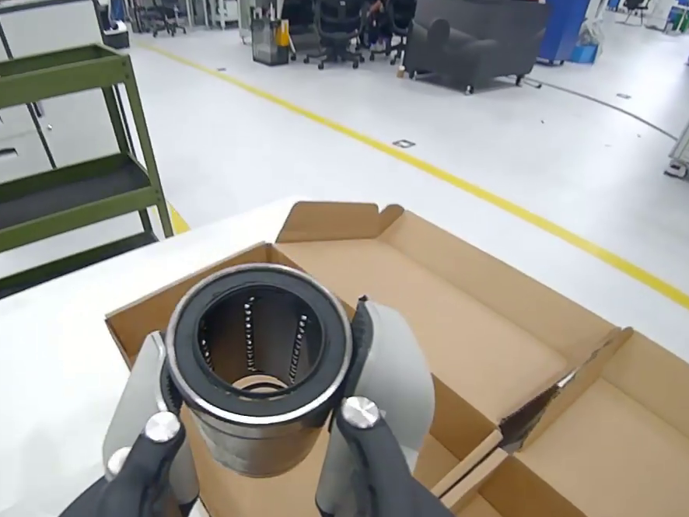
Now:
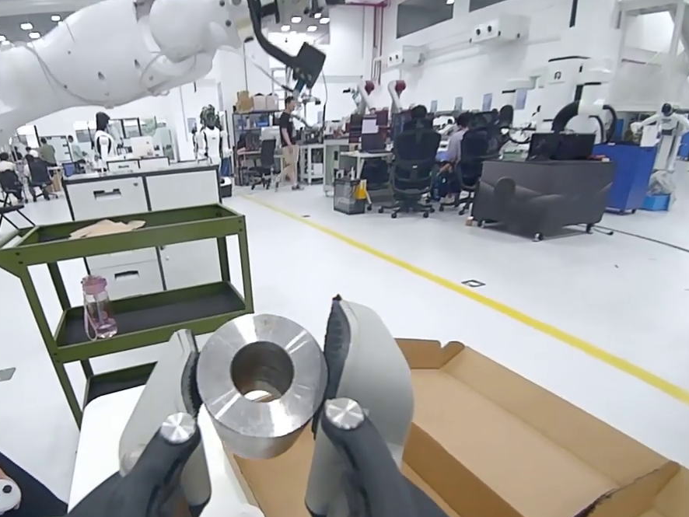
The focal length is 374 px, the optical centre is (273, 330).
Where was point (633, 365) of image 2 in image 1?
[553, 225]
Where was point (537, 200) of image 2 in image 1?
[471, 47]
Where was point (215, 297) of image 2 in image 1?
[115, 173]
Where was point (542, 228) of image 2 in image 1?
[474, 79]
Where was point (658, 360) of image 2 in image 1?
[576, 219]
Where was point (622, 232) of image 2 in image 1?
[550, 85]
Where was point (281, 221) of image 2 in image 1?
[193, 77]
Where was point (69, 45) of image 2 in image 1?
out of view
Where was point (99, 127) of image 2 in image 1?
out of view
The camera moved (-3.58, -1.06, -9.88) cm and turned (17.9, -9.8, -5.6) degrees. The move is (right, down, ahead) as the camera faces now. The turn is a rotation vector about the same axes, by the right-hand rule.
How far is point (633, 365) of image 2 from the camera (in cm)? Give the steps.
Match in image 1: (553, 225)
Lens distortion: too large to triangulate
Estimated depth ≈ 145.0 cm
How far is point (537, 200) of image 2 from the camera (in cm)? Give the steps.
Match in image 1: (471, 47)
Lens distortion: too large to triangulate
Estimated depth ≈ 288.1 cm
